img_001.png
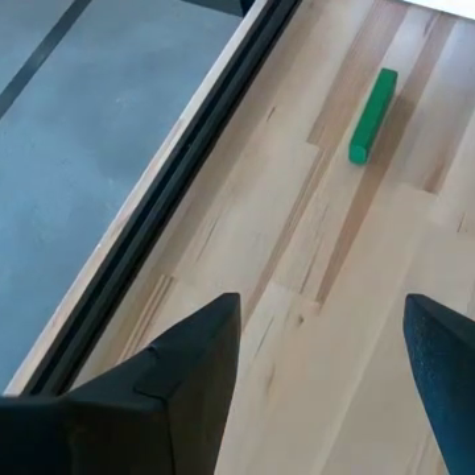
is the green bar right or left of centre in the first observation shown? Right.
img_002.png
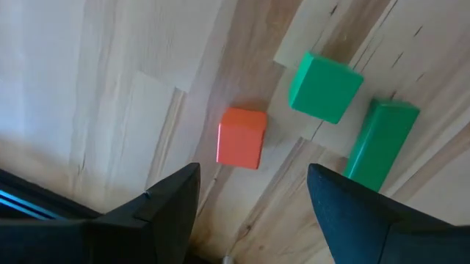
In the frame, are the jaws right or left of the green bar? Left.
